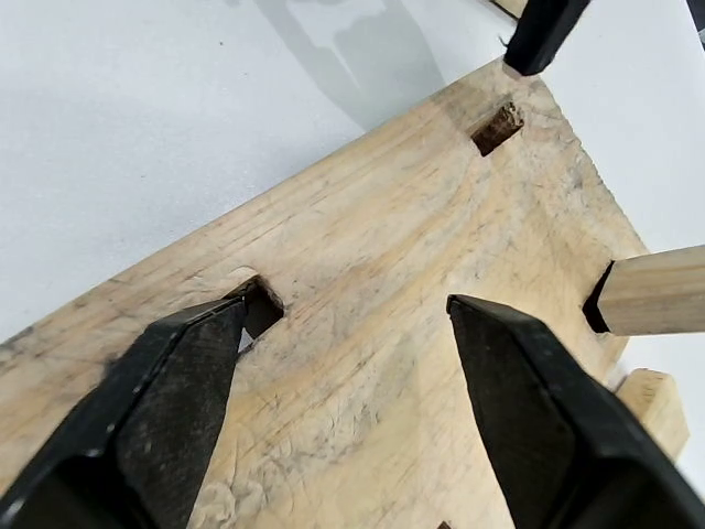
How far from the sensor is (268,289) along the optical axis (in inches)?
4.06

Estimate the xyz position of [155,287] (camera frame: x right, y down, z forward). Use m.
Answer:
(-0.053, 0.000, 0.092)

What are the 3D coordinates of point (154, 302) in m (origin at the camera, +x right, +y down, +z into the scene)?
(-0.053, 0.005, 0.091)

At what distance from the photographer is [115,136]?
11.0 cm

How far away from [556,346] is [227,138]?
123 millimetres

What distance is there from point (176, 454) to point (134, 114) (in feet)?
0.36

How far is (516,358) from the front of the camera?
0.215 ft

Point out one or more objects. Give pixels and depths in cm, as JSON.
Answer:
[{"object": "board", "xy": [420, 332], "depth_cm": 12.1}]

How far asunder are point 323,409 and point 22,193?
11.0 centimetres

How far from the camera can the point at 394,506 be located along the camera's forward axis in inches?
4.35

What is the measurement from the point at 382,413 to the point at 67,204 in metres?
0.12

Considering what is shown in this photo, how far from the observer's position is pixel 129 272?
0.09 meters

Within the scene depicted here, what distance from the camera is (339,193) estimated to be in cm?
11.7

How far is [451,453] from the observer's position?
4.73 inches

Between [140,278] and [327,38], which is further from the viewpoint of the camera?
[327,38]

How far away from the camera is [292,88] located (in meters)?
0.14

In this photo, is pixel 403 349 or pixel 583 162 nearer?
pixel 403 349

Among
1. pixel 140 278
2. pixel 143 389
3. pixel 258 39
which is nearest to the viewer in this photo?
pixel 143 389
